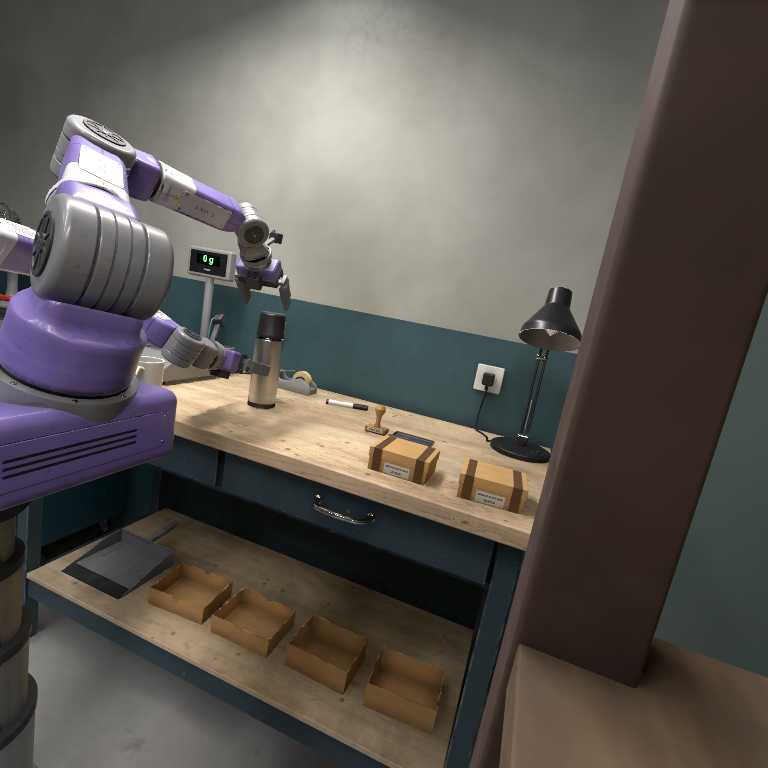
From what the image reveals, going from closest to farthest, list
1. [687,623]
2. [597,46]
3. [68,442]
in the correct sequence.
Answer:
[68,442], [597,46], [687,623]

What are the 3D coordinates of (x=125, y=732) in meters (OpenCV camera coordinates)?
(-0.697, 0.939, 1.192)

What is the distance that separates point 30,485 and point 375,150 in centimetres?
137.1

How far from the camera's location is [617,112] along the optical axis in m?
1.221

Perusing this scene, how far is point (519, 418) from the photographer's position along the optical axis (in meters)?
1.396

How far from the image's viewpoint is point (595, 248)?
127.5cm

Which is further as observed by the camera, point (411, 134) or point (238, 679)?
point (411, 134)

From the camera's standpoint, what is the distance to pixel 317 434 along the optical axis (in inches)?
43.14

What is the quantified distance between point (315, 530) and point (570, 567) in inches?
65.86

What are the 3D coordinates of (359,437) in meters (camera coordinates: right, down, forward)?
(-0.063, 0.137, 1.133)

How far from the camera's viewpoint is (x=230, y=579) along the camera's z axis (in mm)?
1497

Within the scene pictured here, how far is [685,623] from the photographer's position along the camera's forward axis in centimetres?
130.9

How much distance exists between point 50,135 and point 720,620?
3060 millimetres

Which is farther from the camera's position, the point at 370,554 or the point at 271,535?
the point at 271,535

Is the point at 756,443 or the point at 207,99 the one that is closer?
the point at 756,443

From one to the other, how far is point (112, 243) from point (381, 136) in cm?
122.9

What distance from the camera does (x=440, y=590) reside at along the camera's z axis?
1.550 meters

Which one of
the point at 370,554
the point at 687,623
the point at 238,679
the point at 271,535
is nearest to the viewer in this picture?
the point at 238,679

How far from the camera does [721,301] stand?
11.1 centimetres

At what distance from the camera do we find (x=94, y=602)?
129.3 centimetres

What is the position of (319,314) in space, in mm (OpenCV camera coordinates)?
(-231, -249, 1586)

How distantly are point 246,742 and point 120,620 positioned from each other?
48.7cm

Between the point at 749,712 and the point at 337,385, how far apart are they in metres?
1.494
